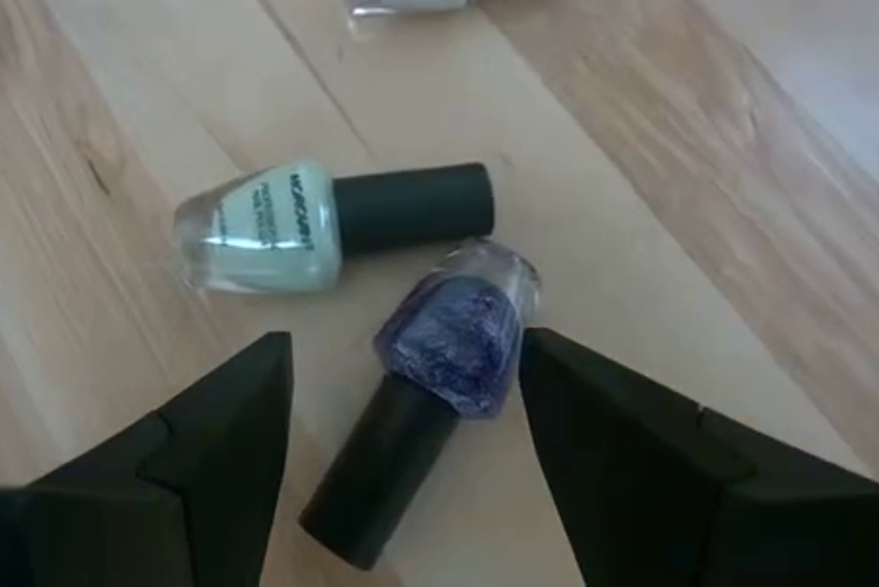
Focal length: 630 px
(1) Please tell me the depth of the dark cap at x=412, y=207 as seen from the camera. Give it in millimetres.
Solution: 126 millimetres.
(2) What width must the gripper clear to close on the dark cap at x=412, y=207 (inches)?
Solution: 0.6 inches.
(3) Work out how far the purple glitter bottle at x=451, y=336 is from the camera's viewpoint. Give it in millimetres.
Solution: 118 millimetres.
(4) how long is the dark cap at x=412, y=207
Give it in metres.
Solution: 0.031 metres.
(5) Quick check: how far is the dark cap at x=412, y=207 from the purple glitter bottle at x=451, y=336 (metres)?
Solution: 0.027 metres.
